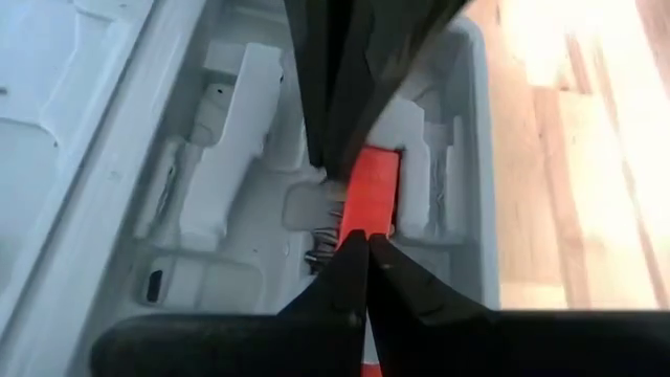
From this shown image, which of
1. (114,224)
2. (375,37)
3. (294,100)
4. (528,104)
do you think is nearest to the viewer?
(375,37)

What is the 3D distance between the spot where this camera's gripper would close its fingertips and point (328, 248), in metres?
0.01

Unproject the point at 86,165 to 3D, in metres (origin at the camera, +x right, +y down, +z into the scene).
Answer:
(-0.078, -0.008, 0.104)

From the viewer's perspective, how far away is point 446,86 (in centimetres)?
14.8

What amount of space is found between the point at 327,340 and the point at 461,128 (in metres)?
0.12

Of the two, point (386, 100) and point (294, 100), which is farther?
point (294, 100)

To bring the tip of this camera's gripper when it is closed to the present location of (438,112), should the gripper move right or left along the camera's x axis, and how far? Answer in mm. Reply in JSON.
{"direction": "right", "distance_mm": 33}

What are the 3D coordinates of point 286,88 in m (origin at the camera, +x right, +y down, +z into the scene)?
(-0.020, -0.040, 0.130)

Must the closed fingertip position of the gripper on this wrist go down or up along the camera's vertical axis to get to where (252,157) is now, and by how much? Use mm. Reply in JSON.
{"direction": "up", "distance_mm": 31}

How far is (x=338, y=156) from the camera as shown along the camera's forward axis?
10.5 centimetres

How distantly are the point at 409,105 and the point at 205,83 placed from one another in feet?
0.27

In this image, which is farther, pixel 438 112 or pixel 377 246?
pixel 438 112

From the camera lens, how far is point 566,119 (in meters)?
0.17

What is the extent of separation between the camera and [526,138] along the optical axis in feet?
0.52

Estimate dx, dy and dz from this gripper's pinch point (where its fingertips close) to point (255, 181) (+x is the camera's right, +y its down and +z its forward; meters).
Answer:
(-0.039, -0.023, 0.011)

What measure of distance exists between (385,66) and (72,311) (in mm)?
105

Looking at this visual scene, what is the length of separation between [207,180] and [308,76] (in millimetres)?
46

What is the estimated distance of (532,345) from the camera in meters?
0.04

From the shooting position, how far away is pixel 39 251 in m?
0.09

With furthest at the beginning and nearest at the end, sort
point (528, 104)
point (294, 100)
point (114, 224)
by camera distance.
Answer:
point (528, 104) → point (294, 100) → point (114, 224)

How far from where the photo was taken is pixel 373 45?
0.08 metres

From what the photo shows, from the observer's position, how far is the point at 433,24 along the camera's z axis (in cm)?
8.8

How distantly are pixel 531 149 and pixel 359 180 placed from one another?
0.09 meters

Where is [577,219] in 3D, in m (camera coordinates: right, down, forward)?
(0.107, 0.012, 0.150)

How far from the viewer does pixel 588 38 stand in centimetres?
19.1

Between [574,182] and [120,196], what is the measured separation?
0.603 ft

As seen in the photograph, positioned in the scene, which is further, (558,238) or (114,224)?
(558,238)
